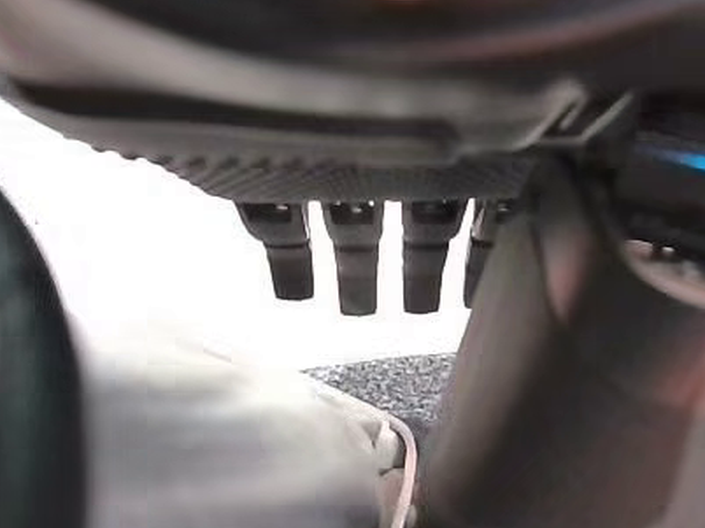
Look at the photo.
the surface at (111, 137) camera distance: 71 mm
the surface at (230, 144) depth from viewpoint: 70 mm
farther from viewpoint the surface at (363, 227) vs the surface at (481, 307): the surface at (363, 227)
